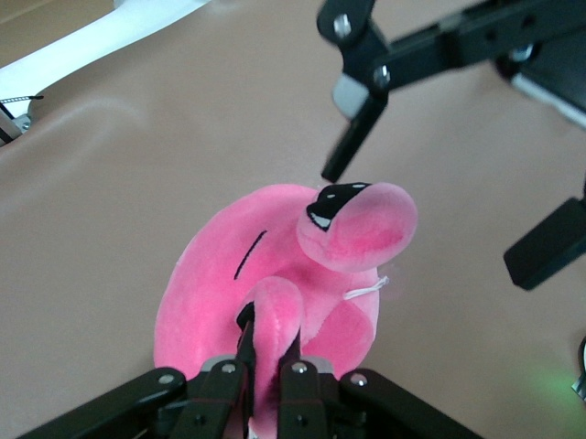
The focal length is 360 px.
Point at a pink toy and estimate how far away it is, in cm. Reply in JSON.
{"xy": [261, 258], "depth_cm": 17.9}
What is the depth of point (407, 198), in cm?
14.4
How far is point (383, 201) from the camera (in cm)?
13.9
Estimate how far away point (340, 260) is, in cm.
14.0
